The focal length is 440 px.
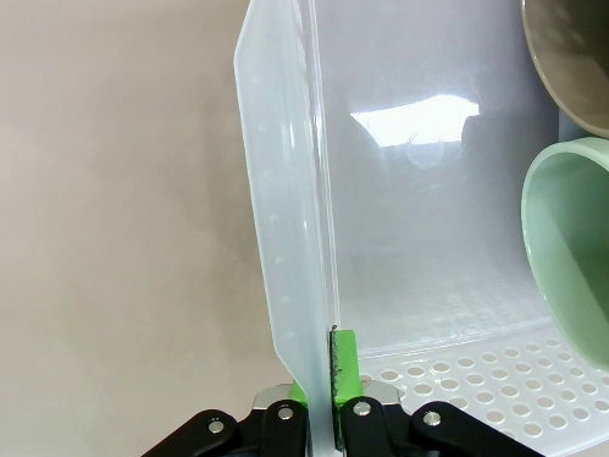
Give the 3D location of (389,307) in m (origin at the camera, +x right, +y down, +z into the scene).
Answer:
(0.042, 0.038, 0.210)

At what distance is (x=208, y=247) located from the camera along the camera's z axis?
18.9cm

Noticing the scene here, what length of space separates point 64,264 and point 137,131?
72 millimetres

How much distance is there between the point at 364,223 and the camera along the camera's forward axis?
0.192m

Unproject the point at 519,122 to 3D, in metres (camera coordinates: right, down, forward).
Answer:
(0.099, -0.049, 0.184)

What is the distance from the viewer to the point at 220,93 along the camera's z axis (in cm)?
16.8

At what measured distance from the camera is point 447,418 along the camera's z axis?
91 millimetres

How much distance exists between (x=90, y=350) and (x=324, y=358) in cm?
14.4

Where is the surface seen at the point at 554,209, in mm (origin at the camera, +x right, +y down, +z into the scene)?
(105, -8, 166)

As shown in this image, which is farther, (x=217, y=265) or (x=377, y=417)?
(x=217, y=265)

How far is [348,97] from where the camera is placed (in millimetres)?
170

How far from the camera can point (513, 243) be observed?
20.7 cm

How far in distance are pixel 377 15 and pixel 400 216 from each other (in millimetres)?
87

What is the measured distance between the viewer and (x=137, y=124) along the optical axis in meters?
0.168

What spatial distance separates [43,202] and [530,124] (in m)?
0.224

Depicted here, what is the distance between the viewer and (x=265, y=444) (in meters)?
0.088

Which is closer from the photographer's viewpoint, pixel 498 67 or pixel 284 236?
pixel 284 236

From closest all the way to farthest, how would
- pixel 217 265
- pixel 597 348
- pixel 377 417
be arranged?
pixel 377 417, pixel 597 348, pixel 217 265

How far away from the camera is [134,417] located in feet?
0.701

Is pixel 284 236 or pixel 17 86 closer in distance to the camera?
pixel 284 236

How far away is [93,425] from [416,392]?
17.6cm

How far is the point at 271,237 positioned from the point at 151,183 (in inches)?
3.92

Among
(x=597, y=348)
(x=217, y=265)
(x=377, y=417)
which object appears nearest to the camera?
(x=377, y=417)
